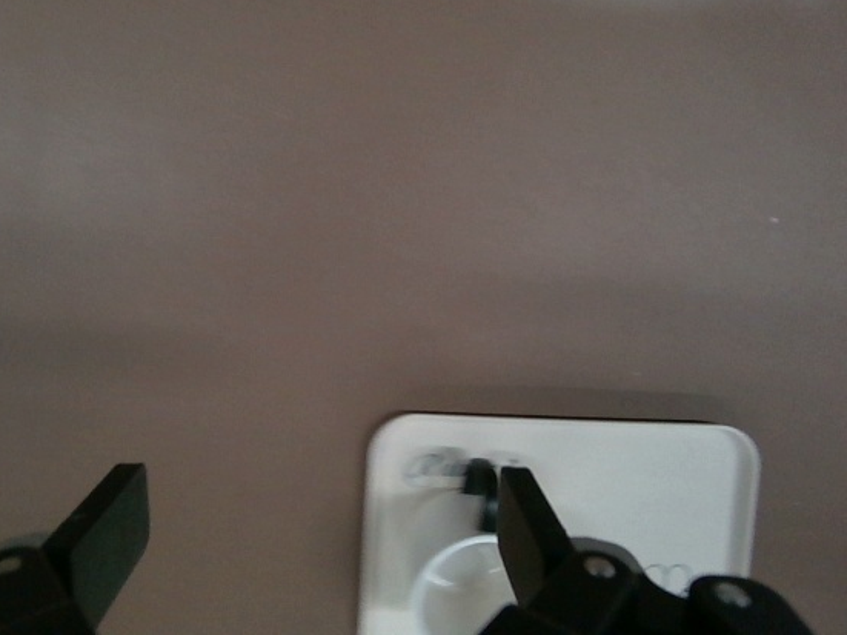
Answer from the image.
(1) how much left or right till im lined up with the white cup
Solution: Right: 92 mm
(2) In the end effector frame, what up/down move lines me up with the white cup?
Solution: Down: 215 mm
(3) How far in front of the end effector tip, along its axis, is the white cup?
Solution: 289 mm
